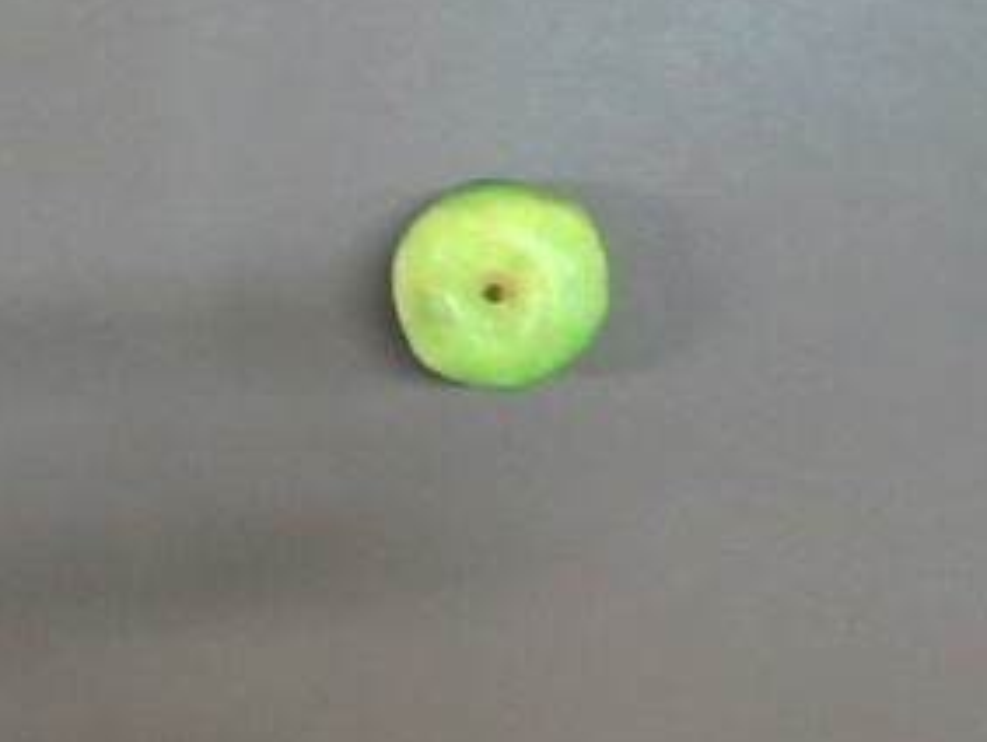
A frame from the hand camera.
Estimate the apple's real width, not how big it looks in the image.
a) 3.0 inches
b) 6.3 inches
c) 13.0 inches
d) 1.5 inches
a
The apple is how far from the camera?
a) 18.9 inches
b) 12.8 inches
a
